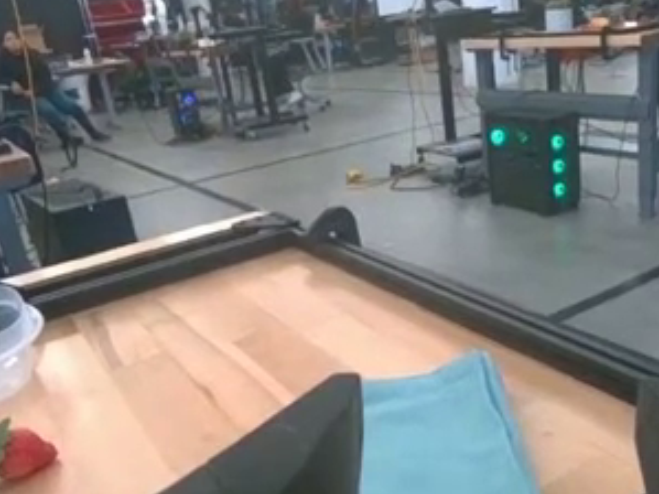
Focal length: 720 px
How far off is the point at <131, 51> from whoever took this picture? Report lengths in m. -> ~4.70 meters
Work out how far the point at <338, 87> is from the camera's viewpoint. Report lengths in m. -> ~4.97 meters
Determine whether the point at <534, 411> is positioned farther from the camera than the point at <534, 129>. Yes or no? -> no
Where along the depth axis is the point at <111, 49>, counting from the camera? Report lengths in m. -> ~4.66 meters
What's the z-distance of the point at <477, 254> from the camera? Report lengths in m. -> ~3.09 meters
